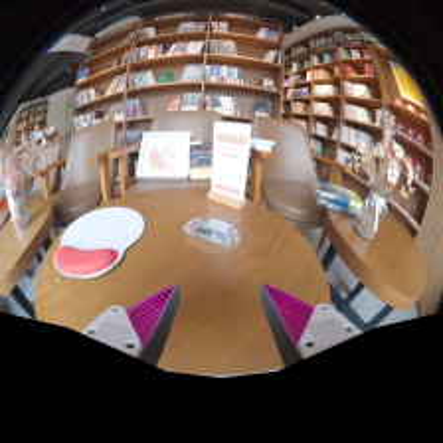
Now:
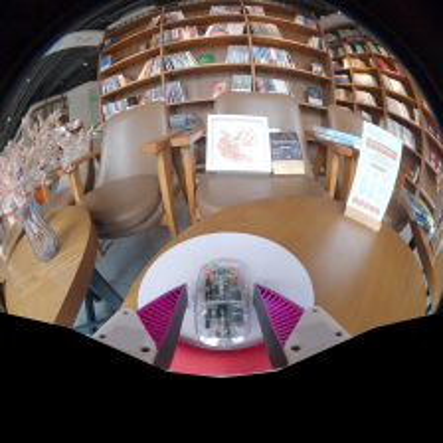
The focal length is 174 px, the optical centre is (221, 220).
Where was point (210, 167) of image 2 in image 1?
[140, 174]
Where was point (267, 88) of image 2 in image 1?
[214, 104]
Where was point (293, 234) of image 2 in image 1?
[152, 208]
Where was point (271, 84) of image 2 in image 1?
[218, 100]
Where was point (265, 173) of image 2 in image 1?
[183, 178]
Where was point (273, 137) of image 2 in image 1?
[194, 148]
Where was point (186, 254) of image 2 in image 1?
[90, 216]
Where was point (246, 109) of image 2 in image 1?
[175, 126]
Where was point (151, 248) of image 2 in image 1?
hidden
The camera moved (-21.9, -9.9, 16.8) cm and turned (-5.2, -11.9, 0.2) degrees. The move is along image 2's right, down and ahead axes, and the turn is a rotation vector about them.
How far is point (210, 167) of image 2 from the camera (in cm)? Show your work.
Match in image 1: (140, 174)
Lens distortion: too large to triangulate
Depth ≈ 75.5 cm
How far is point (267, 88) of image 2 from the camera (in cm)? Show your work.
Match in image 1: (214, 104)
Lens distortion: too large to triangulate
Depth ≈ 125.4 cm
